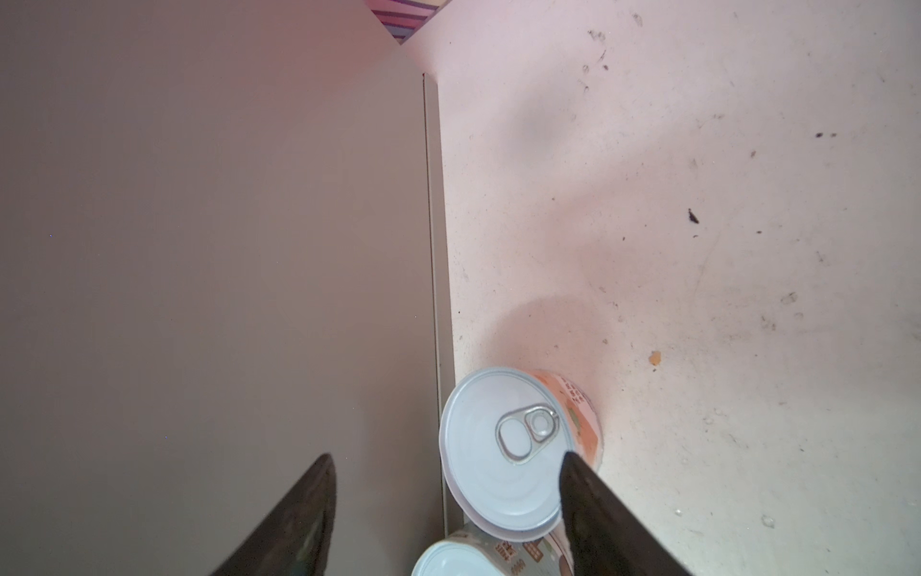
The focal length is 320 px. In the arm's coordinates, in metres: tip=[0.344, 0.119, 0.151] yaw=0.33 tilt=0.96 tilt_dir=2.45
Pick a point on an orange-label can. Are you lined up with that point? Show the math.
Orange-label can: at (509, 449)
Going straight down, the gripper lands at: (536, 442)
Error right in the image ≈ -0.015 m
Error up in the image ≈ -0.003 m
Image right, in the arm's axes = (cos(yaw), sin(yaw)) = (cos(0.33), sin(0.33)) = (0.946, 0.324)
Image up, in the arm's axes = (-sin(yaw), cos(yaw)) = (-0.324, 0.946)
Move = error right × image right + error up × image up = -0.015 × (0.946, 0.324) + (-0.003) × (-0.324, 0.946) = (-0.013, -0.008) m
Target = tip + move = (0.344, 0.119) + (-0.013, -0.008) = (0.331, 0.111) m
Distance to move = √((-0.013)² + (-0.008)²) = 0.015 m
Lined up (within 0.02 m)? 0.015 < 0.02, so yes
